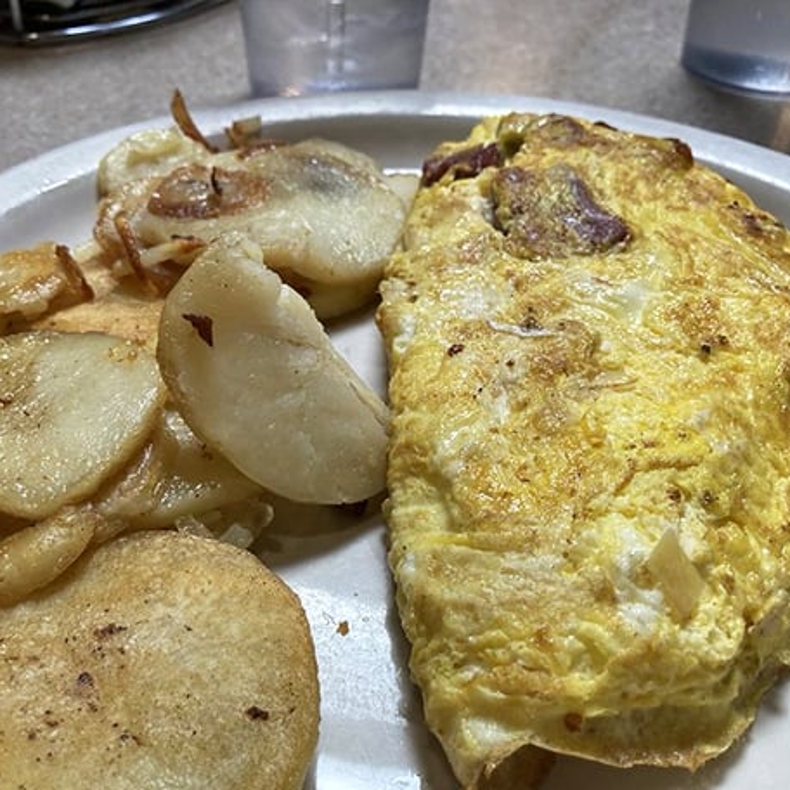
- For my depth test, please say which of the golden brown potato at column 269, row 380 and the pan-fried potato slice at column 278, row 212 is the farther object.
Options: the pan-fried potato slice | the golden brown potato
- the pan-fried potato slice
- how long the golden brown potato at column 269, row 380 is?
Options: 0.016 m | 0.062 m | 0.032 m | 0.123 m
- 0.062 m
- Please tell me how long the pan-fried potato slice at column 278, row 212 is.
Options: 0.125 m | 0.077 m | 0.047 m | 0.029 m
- 0.077 m
